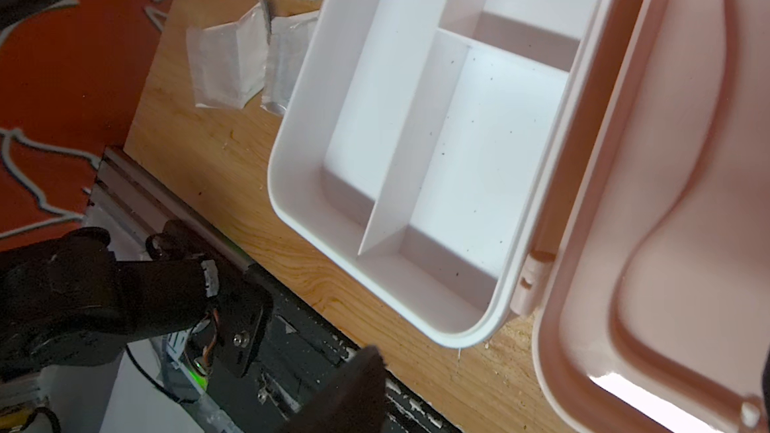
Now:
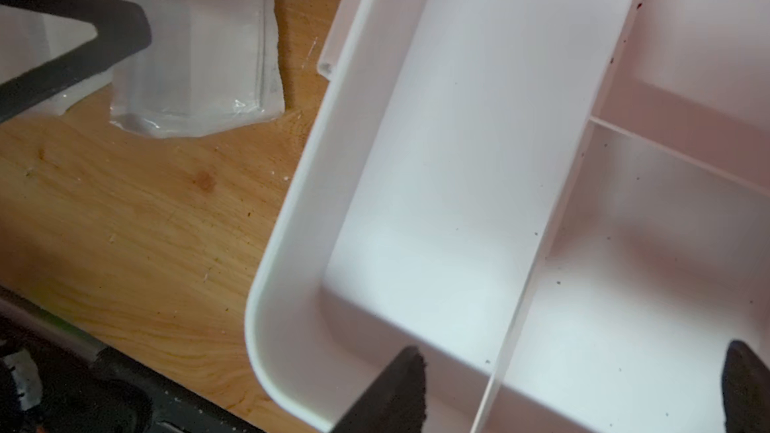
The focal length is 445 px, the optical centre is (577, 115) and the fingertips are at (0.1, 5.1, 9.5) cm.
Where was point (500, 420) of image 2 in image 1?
[407, 249]
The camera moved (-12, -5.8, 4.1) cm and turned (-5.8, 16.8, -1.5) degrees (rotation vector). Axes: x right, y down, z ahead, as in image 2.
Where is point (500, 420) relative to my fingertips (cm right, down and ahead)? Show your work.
Match in image 1: (407, 249)
Lens distortion: small
With the camera's turn undone = (407, 249) rotated by (5.8, -16.8, 1.5) degrees = (237, 213)
Shift in x = 237 - 500 = -263 px
Pixels from centre = 237 - 577 = -340 px
Depth = (focal length × move right - pixels from centre × move ahead) / shift = (445 × (-12) - (-340) × 4.1) / (-263) = (-5340 - (-1394)) / (-263) = -3946 / (-263) = 15.0 cm
Right of the camera ≈ -2.6 cm
Down from the camera ≈ 9.6 cm
From the fingertips = (right, down, depth) - fingertips = (-2.6, 9.6, 15.0) - (0.1, 5.1, 9.5) = (-2.7, 4.5, 5.5) cm
Would the fingertips close on that exact spot? no
